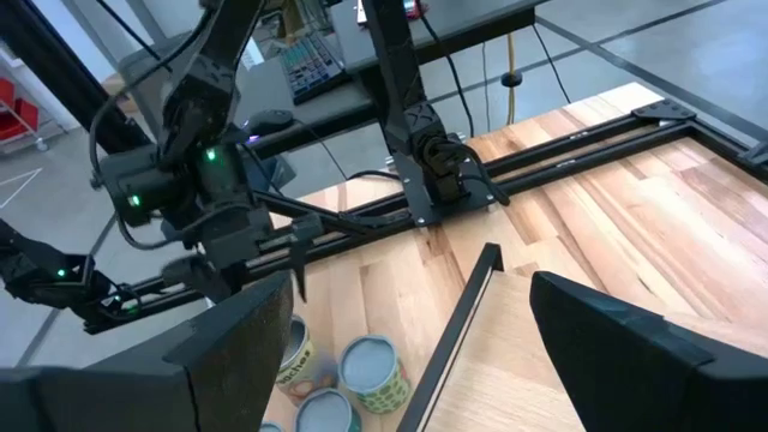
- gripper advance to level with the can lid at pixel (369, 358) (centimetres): 24.0
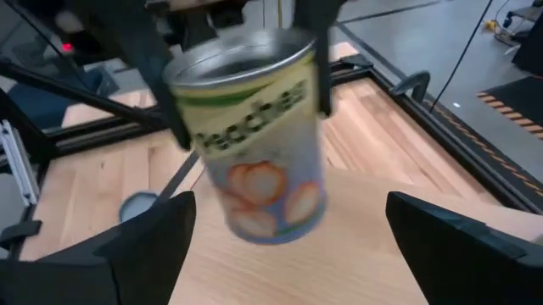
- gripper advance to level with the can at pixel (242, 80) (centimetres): 1.0
